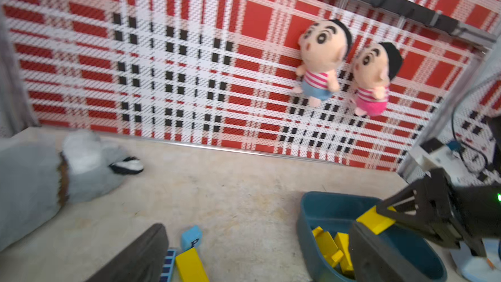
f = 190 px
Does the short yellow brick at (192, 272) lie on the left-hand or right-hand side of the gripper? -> Left
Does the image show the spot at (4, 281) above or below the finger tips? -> Below
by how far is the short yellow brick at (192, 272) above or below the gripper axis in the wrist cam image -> Down by 216mm
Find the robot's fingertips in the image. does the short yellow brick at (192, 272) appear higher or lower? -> Lower
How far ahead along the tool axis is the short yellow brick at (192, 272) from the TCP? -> Around 94mm
